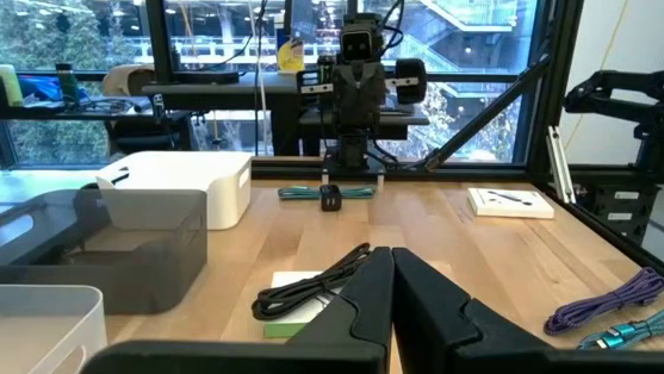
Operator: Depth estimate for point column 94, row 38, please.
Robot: 2997 millimeters
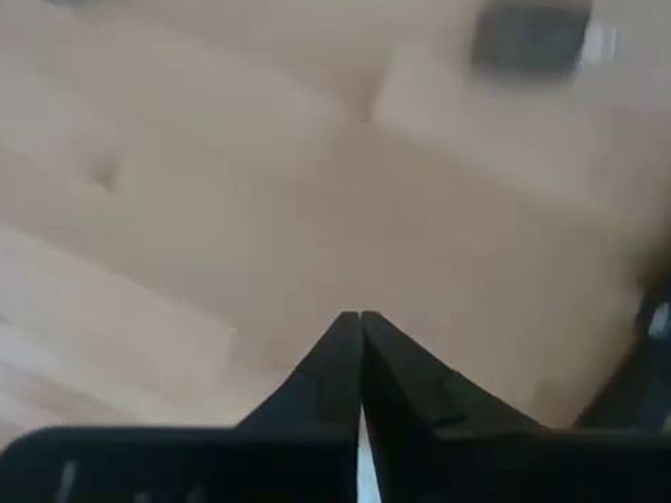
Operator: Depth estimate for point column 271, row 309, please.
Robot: 266 millimeters
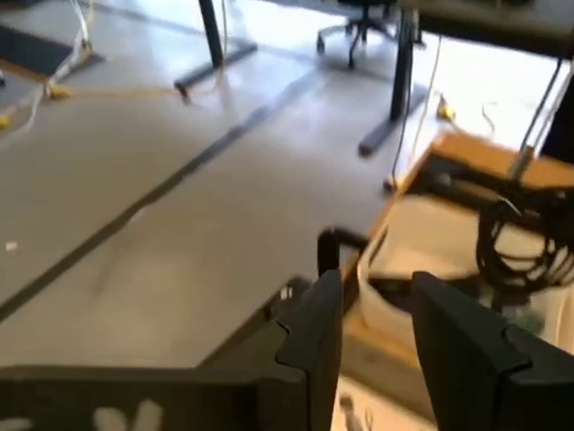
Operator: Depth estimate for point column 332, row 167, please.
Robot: 2034 millimeters
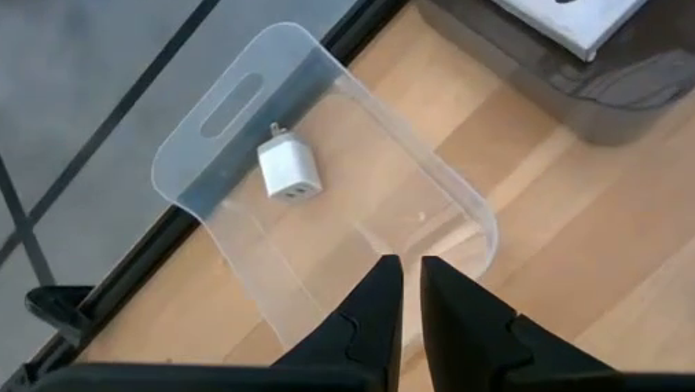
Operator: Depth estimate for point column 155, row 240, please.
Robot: 360 millimeters
